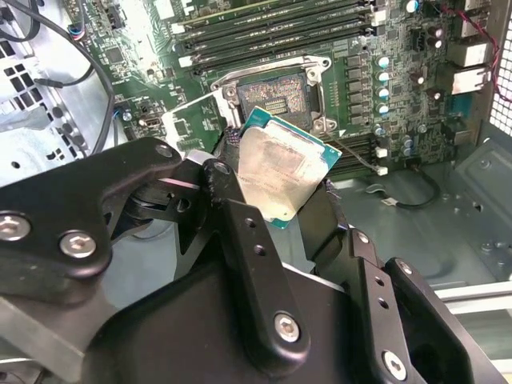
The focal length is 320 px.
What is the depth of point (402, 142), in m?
0.299
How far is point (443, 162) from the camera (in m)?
0.311
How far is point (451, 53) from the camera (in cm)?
24.5
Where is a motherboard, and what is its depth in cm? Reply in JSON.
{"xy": [378, 76], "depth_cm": 26.1}
